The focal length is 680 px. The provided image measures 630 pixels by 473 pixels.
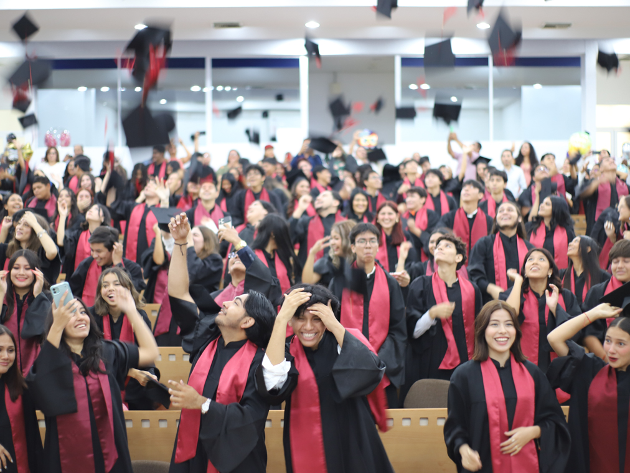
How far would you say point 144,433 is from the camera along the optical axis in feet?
10.3

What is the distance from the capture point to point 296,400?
266cm

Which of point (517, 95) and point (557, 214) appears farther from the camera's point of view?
point (517, 95)

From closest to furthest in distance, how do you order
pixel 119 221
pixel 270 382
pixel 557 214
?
pixel 270 382 < pixel 557 214 < pixel 119 221

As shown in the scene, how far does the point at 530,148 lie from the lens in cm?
1078

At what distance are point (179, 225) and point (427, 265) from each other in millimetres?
2378

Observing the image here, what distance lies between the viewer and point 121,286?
3.59 metres

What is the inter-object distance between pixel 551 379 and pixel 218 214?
14.4ft

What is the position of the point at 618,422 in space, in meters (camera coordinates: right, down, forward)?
(1.33, 0.82, 2.95)

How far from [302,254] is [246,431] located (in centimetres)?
394

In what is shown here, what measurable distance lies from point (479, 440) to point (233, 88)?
476 inches

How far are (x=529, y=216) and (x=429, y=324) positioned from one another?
4221mm

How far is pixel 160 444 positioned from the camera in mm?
3152

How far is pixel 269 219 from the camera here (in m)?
4.74

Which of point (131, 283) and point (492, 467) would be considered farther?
point (131, 283)

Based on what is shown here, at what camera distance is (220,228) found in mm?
3548

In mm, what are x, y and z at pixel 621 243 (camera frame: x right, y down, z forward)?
(1784, 44, 3925)

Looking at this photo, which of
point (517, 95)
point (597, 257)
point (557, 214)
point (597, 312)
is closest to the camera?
point (597, 312)

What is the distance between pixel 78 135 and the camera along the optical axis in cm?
1384

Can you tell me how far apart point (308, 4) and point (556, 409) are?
958cm

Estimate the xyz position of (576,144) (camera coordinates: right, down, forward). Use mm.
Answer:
(4495, -1571, 11588)

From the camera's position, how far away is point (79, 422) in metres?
2.72

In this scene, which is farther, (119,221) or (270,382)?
(119,221)
